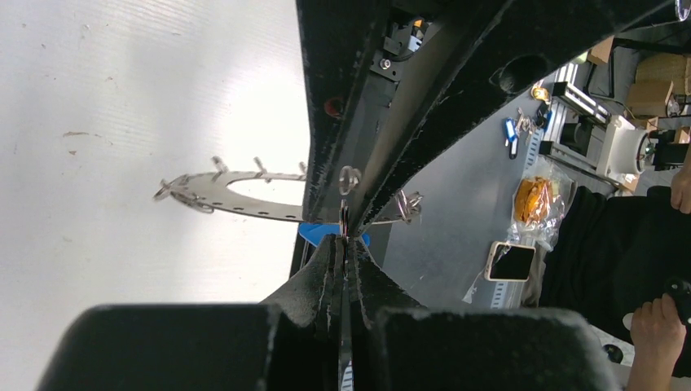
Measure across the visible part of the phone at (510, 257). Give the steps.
True span ≈ 8.1 cm
Edges: (506, 280), (513, 243)
Apparent span = √((513 - 506)² + (280 - 243)²) = 38 px
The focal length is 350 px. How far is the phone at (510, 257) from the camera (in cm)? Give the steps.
Distance from the camera = focal length × true span / apparent span = 350 × 8.1 / 38 = 74.6 cm
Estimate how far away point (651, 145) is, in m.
0.847
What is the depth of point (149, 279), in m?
0.357
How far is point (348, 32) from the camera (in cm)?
7.2
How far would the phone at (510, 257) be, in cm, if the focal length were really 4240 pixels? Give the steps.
Distance from the camera = focal length × true span / apparent span = 4240 × 8.1 / 38 = 903.8 cm
